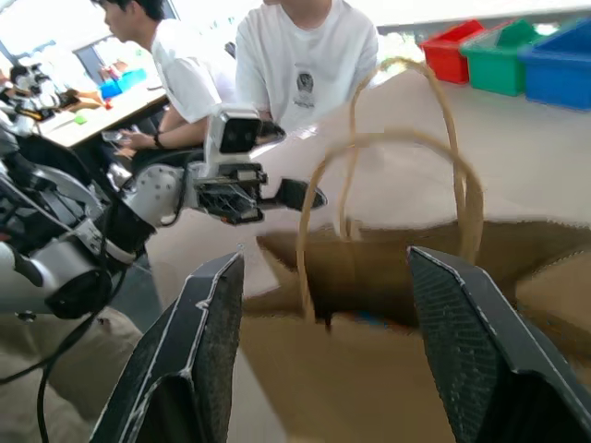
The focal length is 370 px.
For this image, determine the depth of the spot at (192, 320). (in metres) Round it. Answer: 0.07 metres
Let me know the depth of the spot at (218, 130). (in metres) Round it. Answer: 0.35 metres
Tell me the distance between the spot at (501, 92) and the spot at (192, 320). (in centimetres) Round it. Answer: 67 centimetres
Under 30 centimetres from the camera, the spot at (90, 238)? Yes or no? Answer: no
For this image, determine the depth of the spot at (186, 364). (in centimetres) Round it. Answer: 6 centimetres
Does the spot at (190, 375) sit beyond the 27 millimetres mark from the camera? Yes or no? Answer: yes
